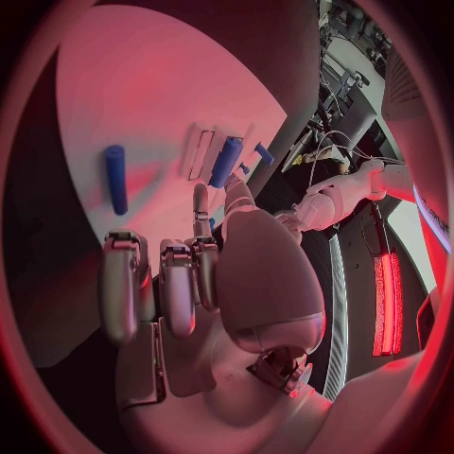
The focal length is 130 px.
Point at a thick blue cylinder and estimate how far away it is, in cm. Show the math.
Pixel: (222, 167)
Edge pixels: (216, 158), (233, 166)
Apparent span = sqrt((233 - 216)^2 + (166 - 158)^2) = 19 px
Actual span: about 2.2 cm
Depth = focal length * actual span / apparent span = 130 * 2.2 / 19 = 15.1 cm
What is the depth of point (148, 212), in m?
0.141
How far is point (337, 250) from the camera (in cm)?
223.0
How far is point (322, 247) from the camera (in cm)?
215.3
